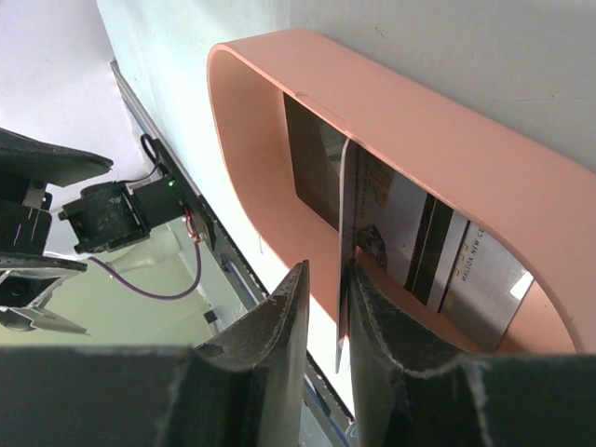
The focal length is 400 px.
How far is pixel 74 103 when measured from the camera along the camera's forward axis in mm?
760

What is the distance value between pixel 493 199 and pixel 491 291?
0.213 ft

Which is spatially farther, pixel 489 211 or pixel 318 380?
pixel 318 380

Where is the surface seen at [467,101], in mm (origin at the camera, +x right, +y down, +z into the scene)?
(53, -38, 121)

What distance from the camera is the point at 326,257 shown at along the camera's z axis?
0.200 metres

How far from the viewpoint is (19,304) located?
243 millimetres

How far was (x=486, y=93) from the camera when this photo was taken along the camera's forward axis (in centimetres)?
11.4

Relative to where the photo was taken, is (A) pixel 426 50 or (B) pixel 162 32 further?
(B) pixel 162 32

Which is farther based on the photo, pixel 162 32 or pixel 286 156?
pixel 162 32

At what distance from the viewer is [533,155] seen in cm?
9.5

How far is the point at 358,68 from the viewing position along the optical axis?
138 mm

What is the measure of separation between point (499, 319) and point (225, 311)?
2.360 feet

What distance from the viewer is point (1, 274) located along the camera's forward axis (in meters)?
0.225

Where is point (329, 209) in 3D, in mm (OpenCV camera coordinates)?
(17, -7, 207)

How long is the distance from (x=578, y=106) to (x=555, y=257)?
0.143 ft

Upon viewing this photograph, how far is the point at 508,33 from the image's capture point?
10.1cm

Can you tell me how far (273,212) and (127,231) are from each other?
15.35 inches
